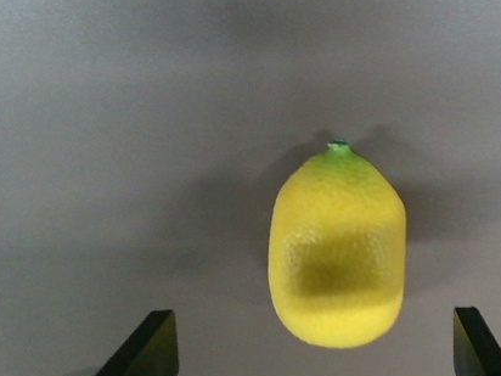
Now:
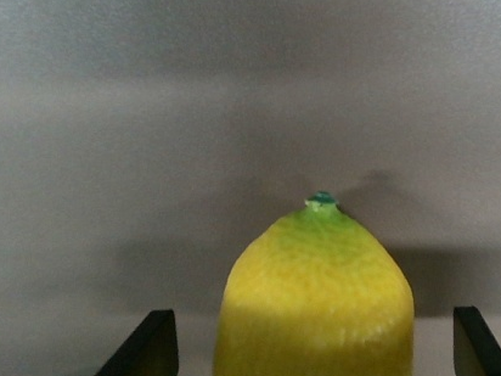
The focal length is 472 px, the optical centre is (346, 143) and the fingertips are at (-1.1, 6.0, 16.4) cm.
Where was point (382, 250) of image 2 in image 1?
[383, 179]
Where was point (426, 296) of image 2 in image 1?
[420, 219]
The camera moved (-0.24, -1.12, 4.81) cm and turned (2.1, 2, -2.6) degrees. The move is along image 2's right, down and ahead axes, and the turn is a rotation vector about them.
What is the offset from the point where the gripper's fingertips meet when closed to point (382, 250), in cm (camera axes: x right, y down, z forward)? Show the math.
In image 1: (383, 179)
Lens distortion: small
With the camera's turn undone = (383, 179) rotated by (-2.1, -2, 2.6) degrees = (365, 198)
Shift in y = 198 - 250 = -52 px
Pixels from centre = 198 - 143 = 55 px
Depth = (focal length * move down - pixels from centre * move ahead) / shift = (472 * (-1.12) - 55 * 4.81) / (-52) = (-528.64 - 264.55) / (-52) = -793.19 / (-52) = 15.3 cm
Right of the camera = (x - centre x) * depth / focal length = (382 - 346) * 15.3 / 472 = 1.2 cm
Down from the camera = (y - centre y) * depth / focal length = (250 - 143) * 15.3 / 472 = 3.5 cm
Offset = (right, down, depth) - fingertips = (1.2, 3.5, 15.3) - (-1.1, 6.0, 16.4) = (2.3, -2.5, -1.1) cm
Is that point where the fingertips would close? no
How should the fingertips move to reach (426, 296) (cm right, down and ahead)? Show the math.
In image 1: (420, 219)
Lens distortion: small
With the camera's turn undone = (420, 219) rotated by (-2.1, -2, 2.6) degrees = (400, 239)
Shift in y = 239 - 296 = -57 px
Pixels from centre = 239 - 143 = 96 px
Depth = (focal length * move down - pixels from centre * move ahead) / shift = (472 * (-1.12) - 96 * 4.81) / (-57) = (-528.64 - 461.76) / (-57) = -990.4 / (-57) = 17.4 cm
Right of the camera = (x - centre x) * depth / focal length = (426 - 346) * 17.4 / 472 = 2.9 cm
Down from the camera = (y - centre y) * depth / focal length = (296 - 143) * 17.4 / 472 = 5.6 cm
Offset = (right, down, depth) - fingertips = (2.9, 5.6, 17.4) - (-1.1, 6.0, 16.4) = (4.0, -0.4, 1.0) cm
Is that point where the fingertips would close? maybe
